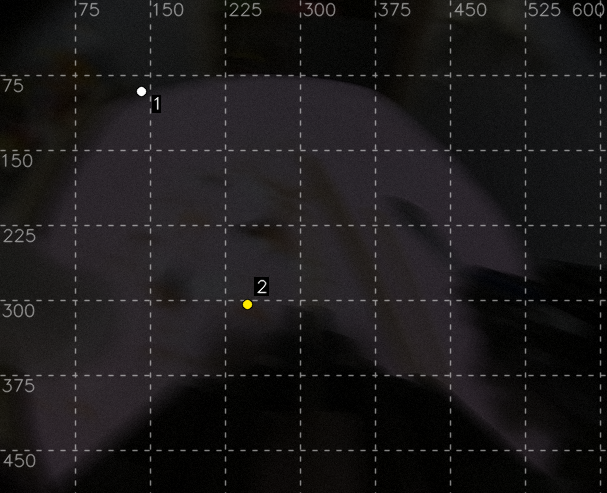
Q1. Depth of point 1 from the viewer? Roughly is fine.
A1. Roughly 18in from the viewpoint.

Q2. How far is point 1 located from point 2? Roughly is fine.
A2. 29in or so.

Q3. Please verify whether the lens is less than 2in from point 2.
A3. Nope.

